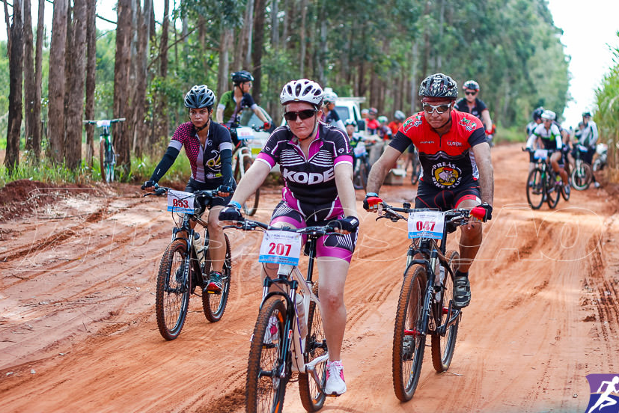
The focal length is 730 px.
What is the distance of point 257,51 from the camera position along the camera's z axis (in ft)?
80.3

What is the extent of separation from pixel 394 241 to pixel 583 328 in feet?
16.2

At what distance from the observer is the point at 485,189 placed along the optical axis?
18.7ft

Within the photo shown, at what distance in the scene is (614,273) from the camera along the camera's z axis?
9423 millimetres

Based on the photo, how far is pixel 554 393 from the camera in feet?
17.1

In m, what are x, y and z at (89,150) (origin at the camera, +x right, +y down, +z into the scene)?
(-5.28, -1.36, 17.59)

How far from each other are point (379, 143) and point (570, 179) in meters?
5.34

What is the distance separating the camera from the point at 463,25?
5739 cm

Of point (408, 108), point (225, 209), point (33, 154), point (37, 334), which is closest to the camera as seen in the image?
point (225, 209)

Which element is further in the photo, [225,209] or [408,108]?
[408,108]

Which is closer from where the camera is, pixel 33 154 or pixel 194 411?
pixel 194 411

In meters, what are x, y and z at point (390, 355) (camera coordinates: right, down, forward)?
(0.68, 1.24, 6.15)

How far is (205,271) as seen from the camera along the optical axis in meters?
6.84

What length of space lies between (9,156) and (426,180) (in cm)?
1326

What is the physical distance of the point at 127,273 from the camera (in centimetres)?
865

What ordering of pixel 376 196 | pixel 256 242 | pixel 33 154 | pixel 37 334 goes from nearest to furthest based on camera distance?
pixel 376 196 → pixel 37 334 → pixel 256 242 → pixel 33 154

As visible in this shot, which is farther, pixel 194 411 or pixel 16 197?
pixel 16 197

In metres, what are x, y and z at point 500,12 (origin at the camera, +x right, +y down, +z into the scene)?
(16.94, -17.24, 65.22)

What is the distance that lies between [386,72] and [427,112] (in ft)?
125

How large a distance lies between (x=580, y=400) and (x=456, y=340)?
169 centimetres

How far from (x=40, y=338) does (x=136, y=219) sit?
19.0ft

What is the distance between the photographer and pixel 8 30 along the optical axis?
2290 centimetres

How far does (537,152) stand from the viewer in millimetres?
15856
